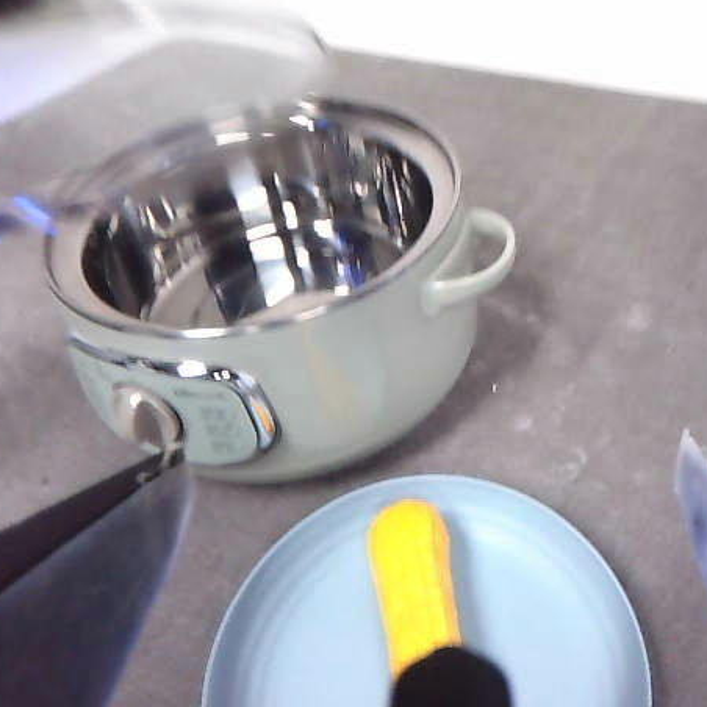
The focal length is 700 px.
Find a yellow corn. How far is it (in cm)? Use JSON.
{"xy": [407, 535], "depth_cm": 34.8}
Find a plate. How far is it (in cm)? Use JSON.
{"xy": [543, 606], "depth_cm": 35.4}
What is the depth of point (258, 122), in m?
0.48
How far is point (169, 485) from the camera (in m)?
0.12
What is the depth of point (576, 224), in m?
0.59
